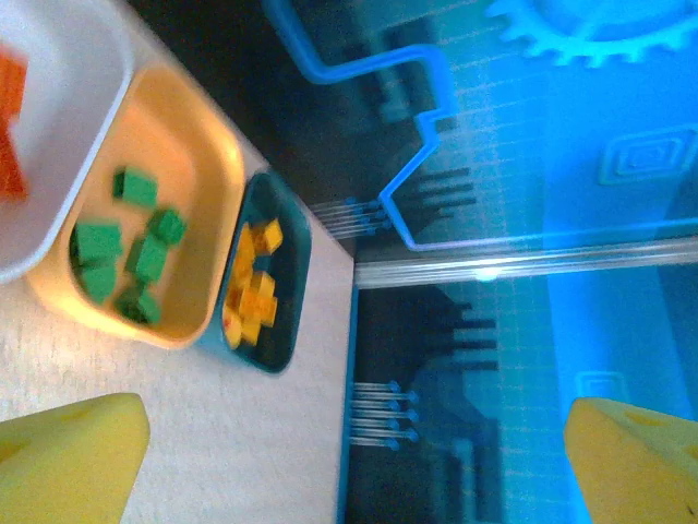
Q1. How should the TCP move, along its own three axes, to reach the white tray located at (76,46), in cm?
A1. 23.3 left; 7.3 up; 32.0 forward

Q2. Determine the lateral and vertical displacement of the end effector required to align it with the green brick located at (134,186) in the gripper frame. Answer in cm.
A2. 21.2 left; 4.6 down

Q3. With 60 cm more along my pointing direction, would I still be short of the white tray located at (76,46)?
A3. No

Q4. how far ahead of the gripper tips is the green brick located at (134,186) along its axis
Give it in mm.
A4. 320

